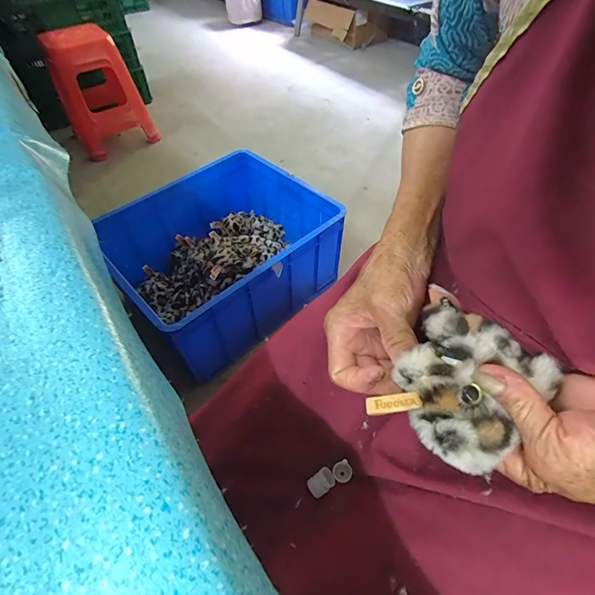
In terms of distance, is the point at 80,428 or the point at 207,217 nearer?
the point at 80,428

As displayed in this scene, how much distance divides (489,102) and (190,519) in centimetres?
24.9

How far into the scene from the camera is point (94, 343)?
0.574 feet

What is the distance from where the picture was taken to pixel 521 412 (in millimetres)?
192

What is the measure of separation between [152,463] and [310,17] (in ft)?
9.140

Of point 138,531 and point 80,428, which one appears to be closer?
point 138,531

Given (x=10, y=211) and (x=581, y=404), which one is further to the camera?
(x=10, y=211)

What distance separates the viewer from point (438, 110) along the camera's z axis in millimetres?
301

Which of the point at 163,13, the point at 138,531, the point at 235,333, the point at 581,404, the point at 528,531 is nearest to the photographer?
the point at 138,531

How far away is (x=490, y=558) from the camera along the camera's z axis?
0.222 meters

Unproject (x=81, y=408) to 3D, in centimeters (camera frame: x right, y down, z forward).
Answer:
(-9.6, 4.9, 15.4)

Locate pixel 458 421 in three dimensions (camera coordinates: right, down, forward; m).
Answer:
(0.091, 0.070, 0.198)

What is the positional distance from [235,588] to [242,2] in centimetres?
295.3

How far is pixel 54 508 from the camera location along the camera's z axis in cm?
13.2

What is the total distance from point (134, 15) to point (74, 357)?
2.412 m

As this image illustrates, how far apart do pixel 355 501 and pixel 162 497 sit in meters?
0.210

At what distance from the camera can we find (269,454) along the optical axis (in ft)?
1.023

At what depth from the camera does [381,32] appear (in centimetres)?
211.9

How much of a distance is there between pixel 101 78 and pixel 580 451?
1.818m

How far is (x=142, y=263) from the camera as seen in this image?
3.681 feet

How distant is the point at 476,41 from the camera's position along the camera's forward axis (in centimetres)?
25.5

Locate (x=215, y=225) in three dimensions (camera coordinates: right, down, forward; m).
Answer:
(-0.269, -0.235, 1.145)

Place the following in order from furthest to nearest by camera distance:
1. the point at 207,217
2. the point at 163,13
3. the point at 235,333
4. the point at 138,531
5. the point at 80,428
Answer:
the point at 163,13, the point at 207,217, the point at 235,333, the point at 80,428, the point at 138,531
